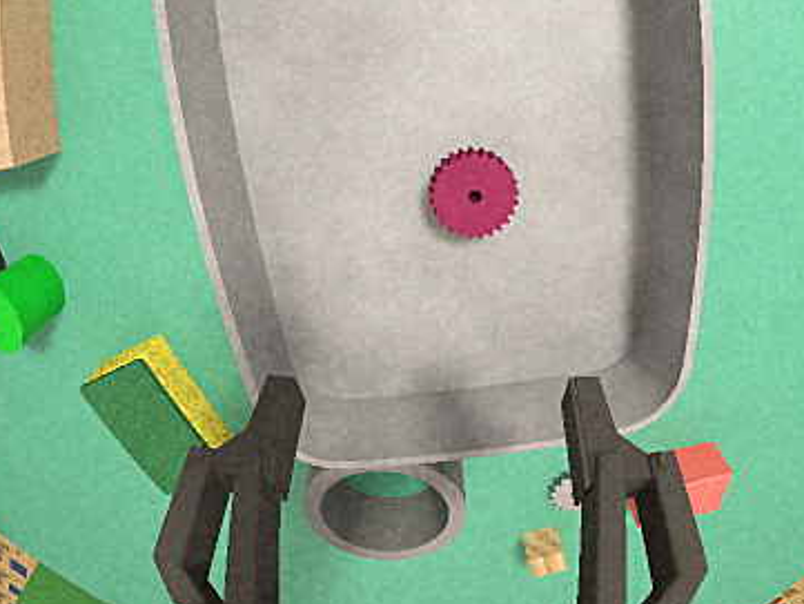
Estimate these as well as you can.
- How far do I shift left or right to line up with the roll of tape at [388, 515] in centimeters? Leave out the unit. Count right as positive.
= -3.2
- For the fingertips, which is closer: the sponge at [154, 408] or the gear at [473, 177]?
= gear
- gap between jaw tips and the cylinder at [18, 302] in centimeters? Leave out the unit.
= 24.8
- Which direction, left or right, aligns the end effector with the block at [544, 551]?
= right
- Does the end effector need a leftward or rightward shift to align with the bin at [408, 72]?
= left
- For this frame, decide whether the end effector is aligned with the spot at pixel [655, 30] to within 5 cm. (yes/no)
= No.
